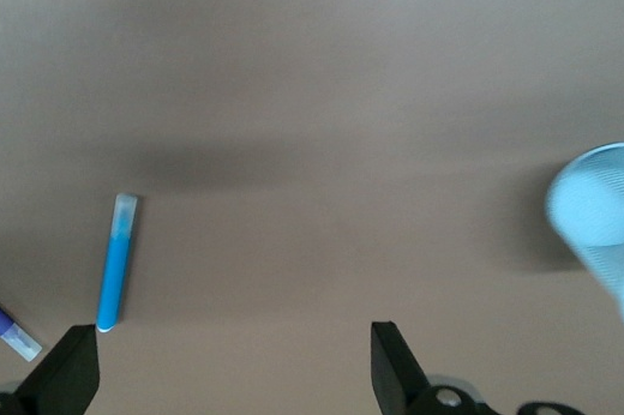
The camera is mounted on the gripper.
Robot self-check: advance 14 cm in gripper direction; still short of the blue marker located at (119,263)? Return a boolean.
true
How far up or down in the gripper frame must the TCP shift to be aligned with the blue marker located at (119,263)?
Shift 45 mm down.
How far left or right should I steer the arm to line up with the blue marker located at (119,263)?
My estimate is 105 mm to the left.
